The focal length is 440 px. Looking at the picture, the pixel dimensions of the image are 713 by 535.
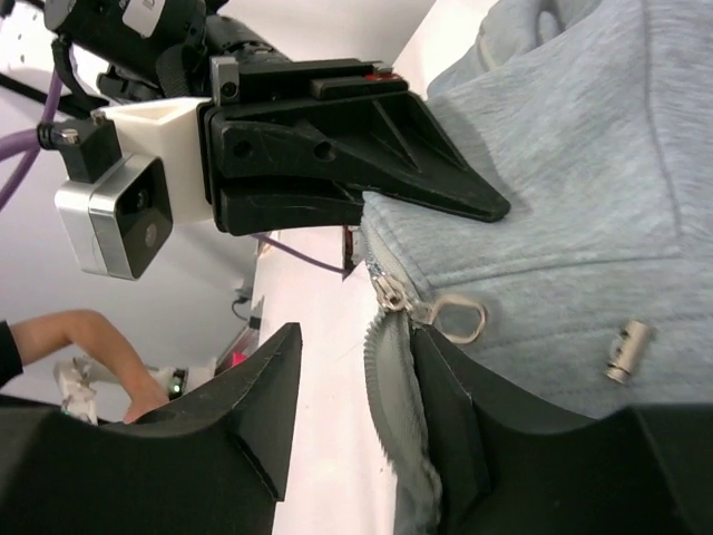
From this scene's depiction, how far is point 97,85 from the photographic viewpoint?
1.012 feet

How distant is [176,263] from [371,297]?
3.278ft

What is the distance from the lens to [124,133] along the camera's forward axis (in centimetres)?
16.9

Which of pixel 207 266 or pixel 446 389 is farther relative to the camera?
pixel 207 266

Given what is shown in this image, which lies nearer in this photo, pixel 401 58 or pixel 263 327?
pixel 401 58

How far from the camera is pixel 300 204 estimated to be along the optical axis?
0.195m

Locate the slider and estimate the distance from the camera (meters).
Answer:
[392, 294], 0.152 meters

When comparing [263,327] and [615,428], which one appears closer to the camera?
[615,428]

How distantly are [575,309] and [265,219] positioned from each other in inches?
5.19

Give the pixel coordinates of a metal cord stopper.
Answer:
(625, 351)

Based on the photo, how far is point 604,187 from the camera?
17.3cm

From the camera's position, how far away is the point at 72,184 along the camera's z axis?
0.158 m

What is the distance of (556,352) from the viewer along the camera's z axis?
6.06 inches

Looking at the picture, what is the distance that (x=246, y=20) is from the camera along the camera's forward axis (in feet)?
2.612

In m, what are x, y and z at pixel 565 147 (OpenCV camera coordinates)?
(0.086, -0.054, 0.187)

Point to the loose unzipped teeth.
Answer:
[383, 401]

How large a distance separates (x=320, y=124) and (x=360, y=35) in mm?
737

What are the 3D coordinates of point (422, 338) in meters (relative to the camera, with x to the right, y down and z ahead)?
(0.018, 0.020, 0.133)

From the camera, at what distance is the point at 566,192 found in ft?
0.590

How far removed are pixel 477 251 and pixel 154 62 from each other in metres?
0.186
